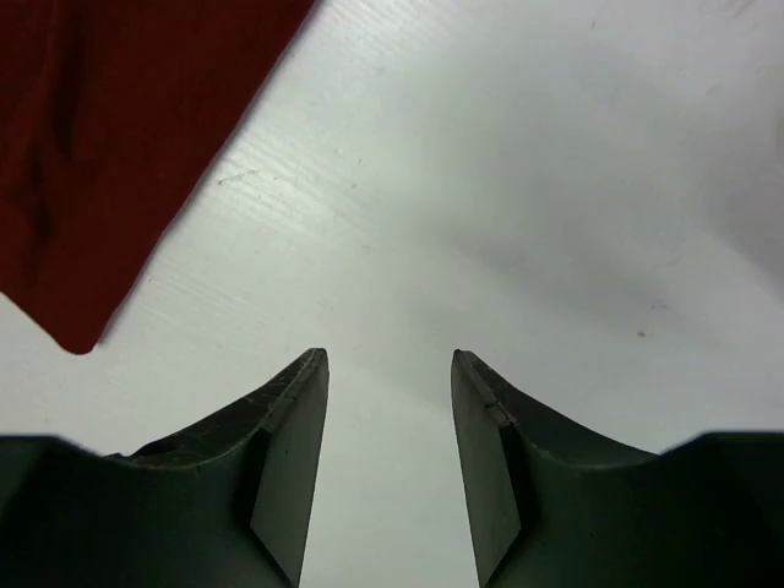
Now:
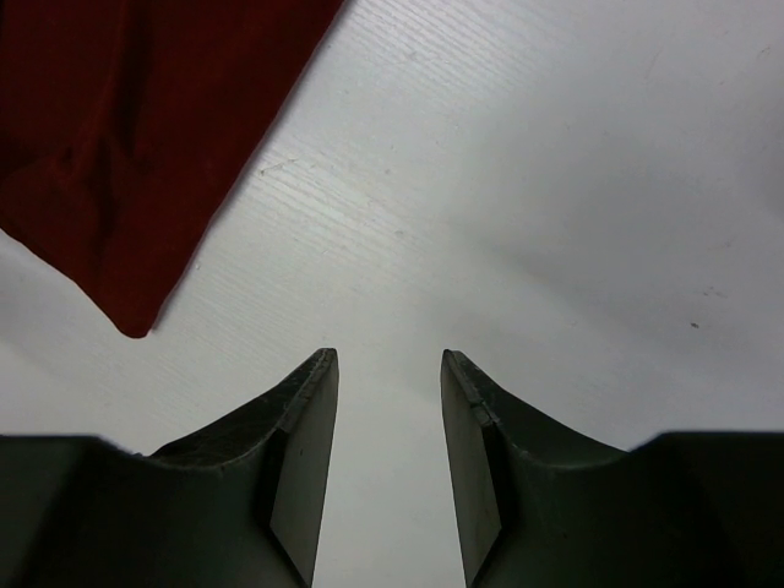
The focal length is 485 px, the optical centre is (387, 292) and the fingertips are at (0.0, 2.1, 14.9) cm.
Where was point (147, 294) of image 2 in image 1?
[93, 308]
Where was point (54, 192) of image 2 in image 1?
out of view
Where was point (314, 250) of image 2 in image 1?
[276, 263]
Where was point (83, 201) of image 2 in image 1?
[14, 210]
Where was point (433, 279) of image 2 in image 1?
[399, 290]
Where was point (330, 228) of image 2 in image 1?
[293, 241]
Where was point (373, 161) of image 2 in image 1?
[339, 175]
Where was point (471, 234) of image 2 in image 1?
[437, 247]
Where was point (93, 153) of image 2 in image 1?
[25, 160]
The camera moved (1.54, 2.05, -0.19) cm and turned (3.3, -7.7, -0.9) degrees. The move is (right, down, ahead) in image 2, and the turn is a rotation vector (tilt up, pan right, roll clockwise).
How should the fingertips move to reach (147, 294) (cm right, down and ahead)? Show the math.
Same point in image 1: (93, 308)
Lens distortion: small
Corrected for the turn = (93, 308) rotated by (-3.3, 7.7, 0.9) degrees = (175, 330)
Disparity in y = 330 - 294 = 36 px
Pixels from centre = 330 - 292 = 38 px
Depth = (focal length · move down - pixels from centre · move ahead) / disparity = (485 · 2.05 - 38 · (-0.19)) / 36 = (994.25 - (-7.22)) / 36 = 1001.47 / 36 = 27.8 cm
Right of the camera = (x - centre x) · depth / focal length = (147 - 387) · 27.8 / 485 = -13.8 cm
Down from the camera = (y - centre y) · depth / focal length = (294 - 292) · 27.8 / 485 = 0.1 cm
From the fingertips = (right, down, depth) - fingertips = (-13.8, 0.1, 27.8) - (0.0, 2.1, 14.9) = (-13.8, -2.0, 12.9) cm
Is that point where the fingertips would close? no
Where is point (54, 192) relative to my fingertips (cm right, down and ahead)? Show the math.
Same point in image 1: out of view, so can't triangulate
Estimated depth ≈ 25.9 cm
Right of the camera ≈ -18.1 cm
Down from the camera ≈ -5.4 cm
From the fingertips = (right, down, depth) - fingertips = (-18.1, -5.4, 25.9) - (0.0, 2.1, 14.9) = (-18.1, -7.5, 11.0) cm
Is that point where the fingertips would close? no
